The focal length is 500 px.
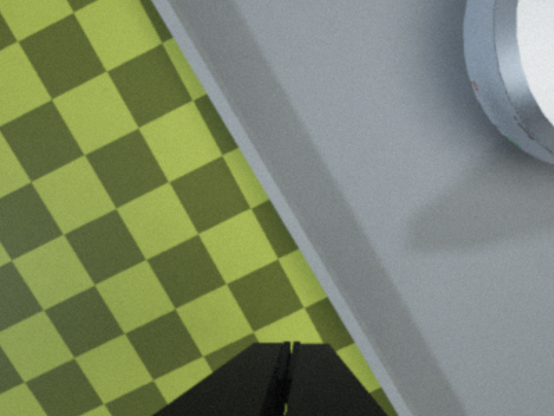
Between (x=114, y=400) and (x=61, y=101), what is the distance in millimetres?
102

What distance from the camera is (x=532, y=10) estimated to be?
110 millimetres

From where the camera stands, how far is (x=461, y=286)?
6.41 inches

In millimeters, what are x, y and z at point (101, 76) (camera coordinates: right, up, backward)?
(-53, 41, -160)

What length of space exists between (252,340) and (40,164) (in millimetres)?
89

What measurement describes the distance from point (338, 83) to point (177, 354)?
10.6 cm

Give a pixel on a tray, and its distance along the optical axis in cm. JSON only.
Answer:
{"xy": [427, 201], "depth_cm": 15.7}

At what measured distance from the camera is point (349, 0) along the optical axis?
0.145 m

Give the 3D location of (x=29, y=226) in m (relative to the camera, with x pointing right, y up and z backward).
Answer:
(-0.079, -0.006, -0.172)

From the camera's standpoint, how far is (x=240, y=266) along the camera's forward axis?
170 millimetres

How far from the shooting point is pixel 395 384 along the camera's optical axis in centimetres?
16.1

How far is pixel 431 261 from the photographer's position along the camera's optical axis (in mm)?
162

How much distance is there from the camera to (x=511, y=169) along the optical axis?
153 millimetres

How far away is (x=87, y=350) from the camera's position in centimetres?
18.1

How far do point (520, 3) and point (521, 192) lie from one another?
2.59 inches
